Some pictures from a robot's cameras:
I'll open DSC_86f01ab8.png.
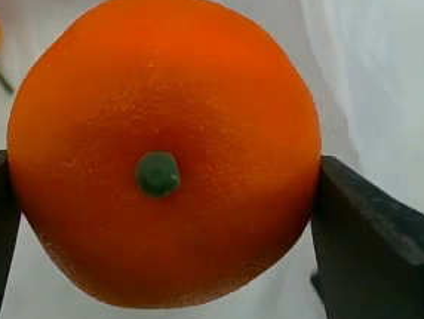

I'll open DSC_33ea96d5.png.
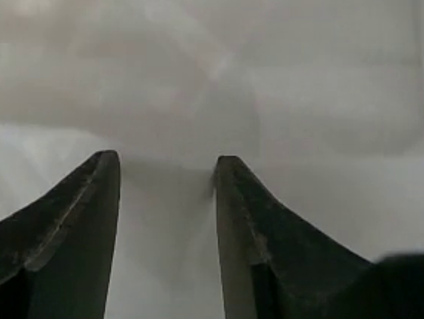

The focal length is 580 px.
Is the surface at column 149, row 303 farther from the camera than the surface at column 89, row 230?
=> yep
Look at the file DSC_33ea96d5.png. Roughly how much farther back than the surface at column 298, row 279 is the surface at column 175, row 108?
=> about 14.9 centimeters
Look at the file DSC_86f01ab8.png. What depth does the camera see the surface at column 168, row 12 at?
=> about 12.5 centimeters
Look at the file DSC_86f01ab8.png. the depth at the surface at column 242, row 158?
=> about 12.2 centimeters
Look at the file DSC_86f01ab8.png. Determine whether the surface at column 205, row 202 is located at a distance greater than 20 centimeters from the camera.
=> nope
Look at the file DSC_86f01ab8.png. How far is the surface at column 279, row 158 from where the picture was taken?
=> about 12.5 centimeters
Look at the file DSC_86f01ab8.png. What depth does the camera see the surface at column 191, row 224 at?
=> about 12.2 centimeters
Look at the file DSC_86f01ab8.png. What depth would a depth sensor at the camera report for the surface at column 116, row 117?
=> about 11.8 centimeters
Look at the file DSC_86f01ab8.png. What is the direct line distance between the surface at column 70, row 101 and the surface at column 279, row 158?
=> about 4.6 centimeters
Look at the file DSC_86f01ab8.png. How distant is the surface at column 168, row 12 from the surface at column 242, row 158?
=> about 3.6 centimeters
